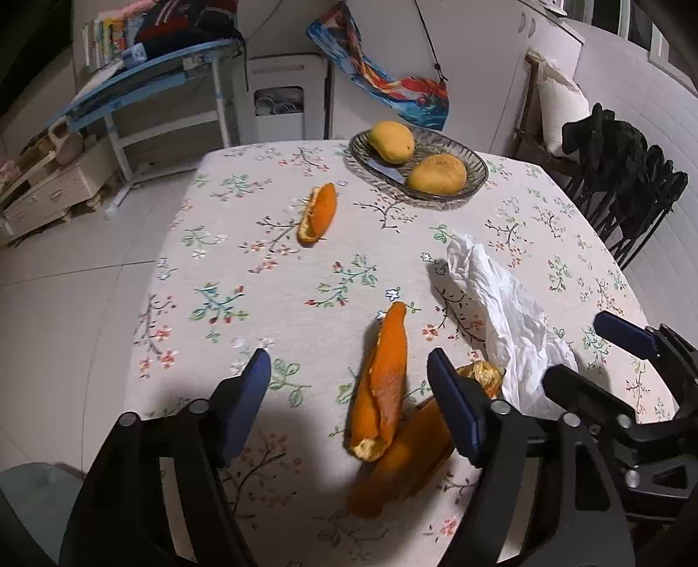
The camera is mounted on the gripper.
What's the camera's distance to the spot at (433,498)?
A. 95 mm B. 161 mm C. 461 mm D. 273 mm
A
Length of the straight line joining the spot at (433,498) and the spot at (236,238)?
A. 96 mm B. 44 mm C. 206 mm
C
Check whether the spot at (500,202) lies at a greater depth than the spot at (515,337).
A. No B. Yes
B
